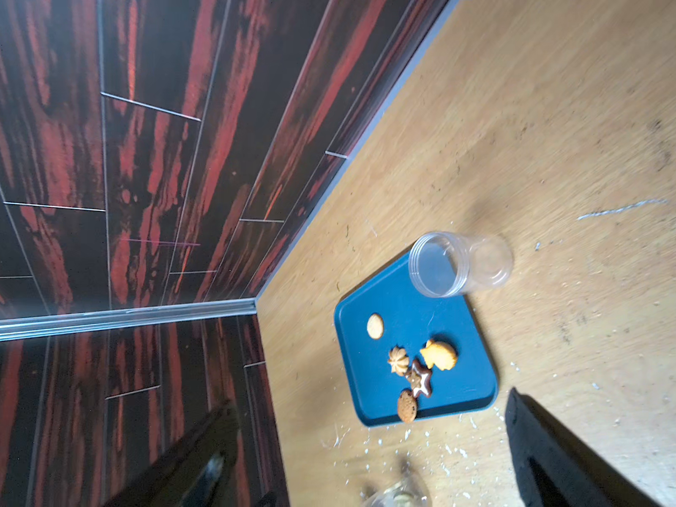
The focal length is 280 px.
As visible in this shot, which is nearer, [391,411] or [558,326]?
[558,326]

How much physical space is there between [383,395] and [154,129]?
21.09 inches

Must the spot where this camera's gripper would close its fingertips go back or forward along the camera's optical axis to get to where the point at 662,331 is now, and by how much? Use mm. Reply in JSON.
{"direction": "forward", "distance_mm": 120}

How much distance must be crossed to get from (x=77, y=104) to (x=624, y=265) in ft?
2.117

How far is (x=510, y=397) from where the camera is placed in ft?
0.293

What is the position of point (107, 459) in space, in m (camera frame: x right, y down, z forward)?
(-0.537, 0.454, 0.741)

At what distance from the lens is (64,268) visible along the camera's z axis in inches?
25.79

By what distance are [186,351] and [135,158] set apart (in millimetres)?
629

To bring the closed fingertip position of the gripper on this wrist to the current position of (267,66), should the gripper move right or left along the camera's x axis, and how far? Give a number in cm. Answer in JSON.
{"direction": "left", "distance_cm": 11.0}

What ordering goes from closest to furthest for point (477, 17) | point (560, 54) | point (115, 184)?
point (560, 54) → point (477, 17) → point (115, 184)

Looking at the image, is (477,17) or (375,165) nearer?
(477,17)

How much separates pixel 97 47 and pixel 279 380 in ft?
2.506

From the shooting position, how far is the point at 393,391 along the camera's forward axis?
0.473 metres

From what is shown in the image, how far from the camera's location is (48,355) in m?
0.791

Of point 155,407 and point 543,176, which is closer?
point 543,176

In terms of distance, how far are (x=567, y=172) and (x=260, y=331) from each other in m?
0.924

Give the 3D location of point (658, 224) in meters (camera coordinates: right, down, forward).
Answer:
(0.280, -0.024, 0.217)

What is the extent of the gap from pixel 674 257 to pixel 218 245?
785mm

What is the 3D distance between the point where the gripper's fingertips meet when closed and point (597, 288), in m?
0.291

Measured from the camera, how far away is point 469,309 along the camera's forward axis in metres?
0.363

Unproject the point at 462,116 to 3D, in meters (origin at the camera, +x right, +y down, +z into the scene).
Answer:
(0.175, -0.177, 0.375)

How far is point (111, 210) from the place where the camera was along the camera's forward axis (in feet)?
1.826

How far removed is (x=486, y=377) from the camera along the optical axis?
341 millimetres

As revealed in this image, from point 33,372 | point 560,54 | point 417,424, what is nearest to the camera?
point 560,54

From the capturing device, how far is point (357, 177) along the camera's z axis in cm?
56.6

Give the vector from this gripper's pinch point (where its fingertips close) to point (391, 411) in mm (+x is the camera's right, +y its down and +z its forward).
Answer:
(82, 201, 382)

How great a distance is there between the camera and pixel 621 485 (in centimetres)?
5.6
